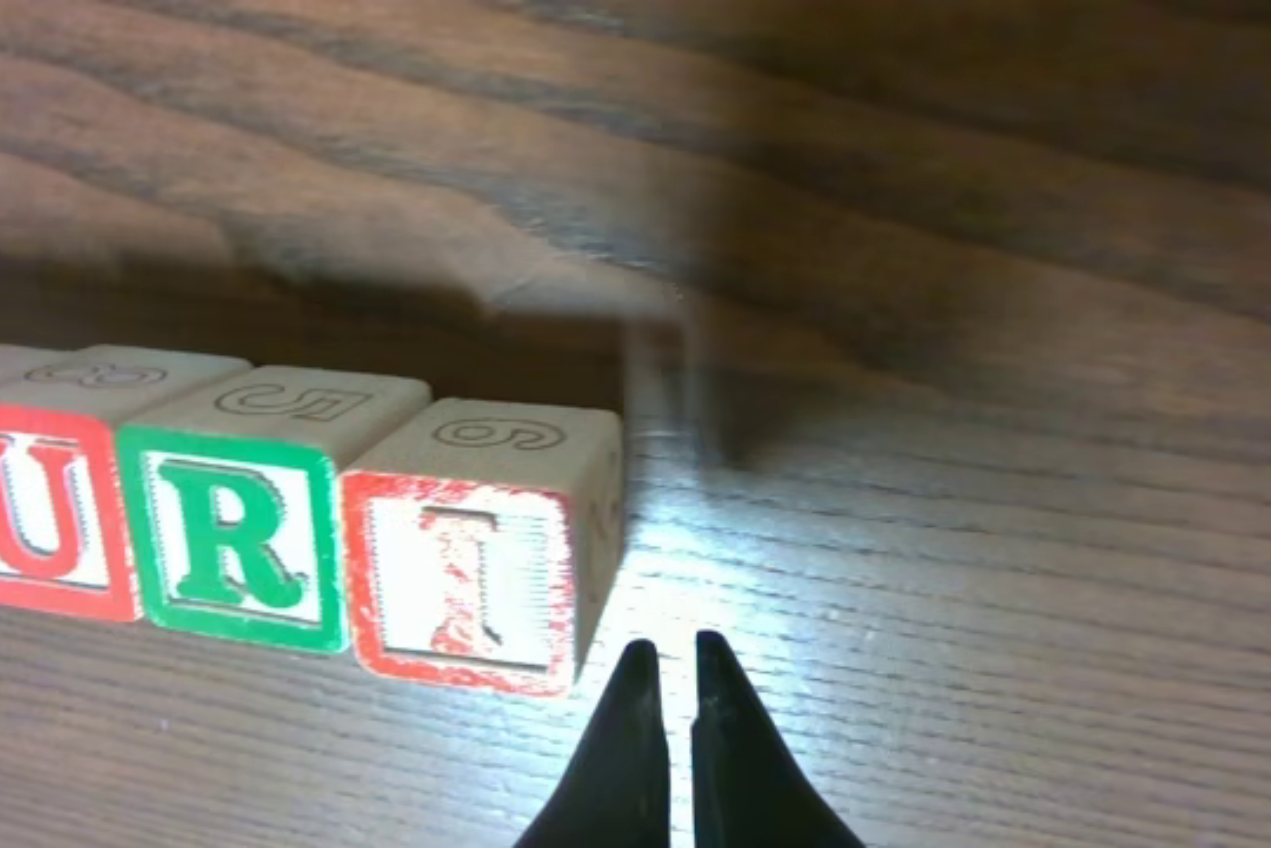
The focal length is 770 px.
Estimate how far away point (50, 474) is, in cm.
9.8
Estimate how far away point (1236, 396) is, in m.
0.103
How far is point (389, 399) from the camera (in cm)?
10.9
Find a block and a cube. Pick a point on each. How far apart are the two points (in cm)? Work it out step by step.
Block: at (234, 455), depth ≈ 9.3 cm
Cube: at (15, 439), depth ≈ 9.7 cm
Gap in the image plane ≈ 3.1 cm
Depth gap = 9.7 − 9.3 = 0.4 cm
Distance = √(gap in the image plane² + depth gap²) = √(3.1² + 0.4²) = 3.1 cm
